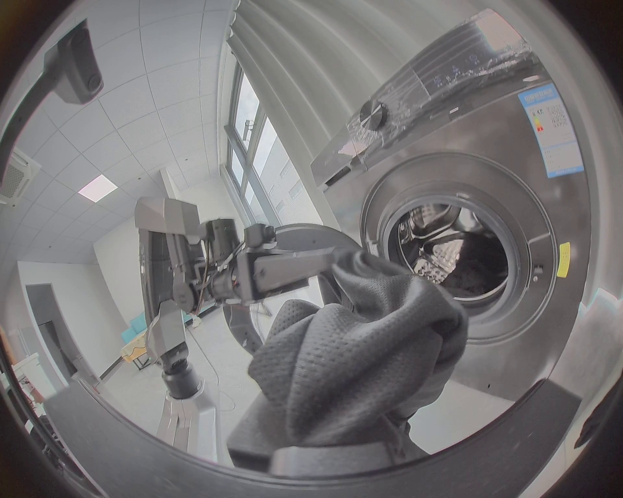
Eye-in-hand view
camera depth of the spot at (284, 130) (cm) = 107.2
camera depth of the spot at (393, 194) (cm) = 33.2
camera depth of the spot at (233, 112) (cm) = 204.0
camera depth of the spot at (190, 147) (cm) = 233.0
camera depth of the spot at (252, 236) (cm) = 20.3
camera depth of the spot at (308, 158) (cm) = 105.6
